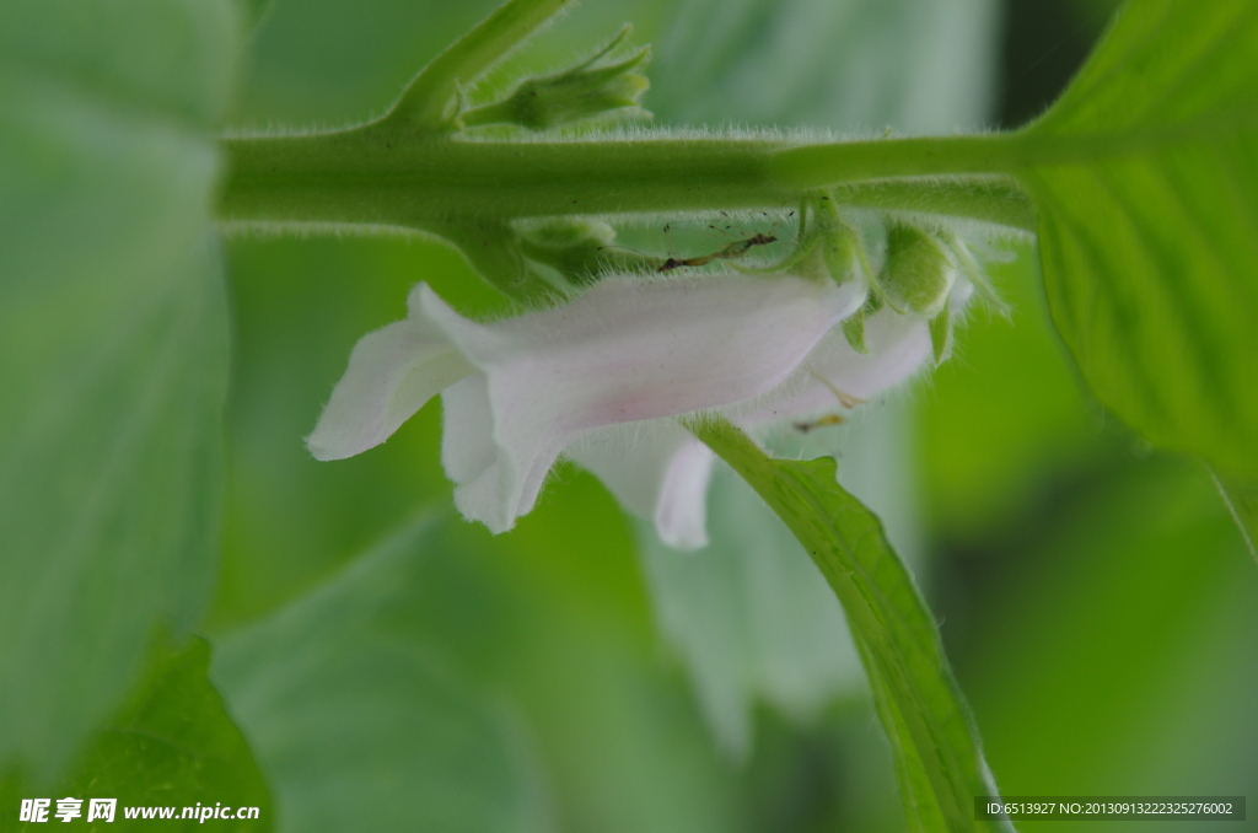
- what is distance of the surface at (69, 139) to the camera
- about 6.8 centimeters
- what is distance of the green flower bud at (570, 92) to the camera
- about 10.0 centimeters
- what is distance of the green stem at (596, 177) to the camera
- about 9.4 centimeters
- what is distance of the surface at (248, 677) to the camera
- about 14.9 centimeters
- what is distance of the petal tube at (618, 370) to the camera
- about 9.5 centimeters
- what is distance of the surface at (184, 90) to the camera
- about 7.4 centimeters
